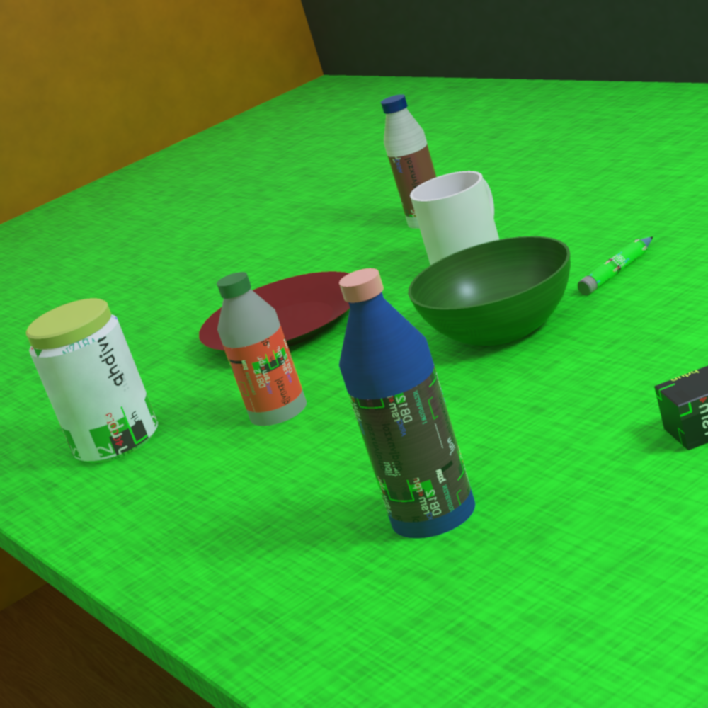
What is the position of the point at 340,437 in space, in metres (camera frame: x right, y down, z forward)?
(-0.012, 0.075, 1.296)

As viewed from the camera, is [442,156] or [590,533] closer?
[590,533]

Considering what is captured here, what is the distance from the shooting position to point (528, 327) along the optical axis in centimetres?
134.5

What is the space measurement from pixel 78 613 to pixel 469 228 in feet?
3.972

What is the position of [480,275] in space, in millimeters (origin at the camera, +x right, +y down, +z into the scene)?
(129, -80, 1456)

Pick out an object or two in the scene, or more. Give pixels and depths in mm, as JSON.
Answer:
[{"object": "bottle", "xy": [258, 353], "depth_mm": 1332}, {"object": "mug", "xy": [454, 213], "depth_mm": 1521}]

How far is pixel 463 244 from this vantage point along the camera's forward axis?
1535 millimetres

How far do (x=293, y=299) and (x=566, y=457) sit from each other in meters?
0.561

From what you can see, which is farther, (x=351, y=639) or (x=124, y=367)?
(x=124, y=367)

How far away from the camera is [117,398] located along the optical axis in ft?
4.506

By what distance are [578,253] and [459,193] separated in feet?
0.469

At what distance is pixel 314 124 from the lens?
7.790 feet

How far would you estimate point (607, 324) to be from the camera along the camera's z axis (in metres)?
1.345

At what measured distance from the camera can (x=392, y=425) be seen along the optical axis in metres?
1.057

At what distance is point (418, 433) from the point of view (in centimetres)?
106.2

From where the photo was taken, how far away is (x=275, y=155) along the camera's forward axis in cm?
226.7

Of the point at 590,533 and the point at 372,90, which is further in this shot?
the point at 372,90

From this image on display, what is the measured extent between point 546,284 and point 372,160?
31.66 inches
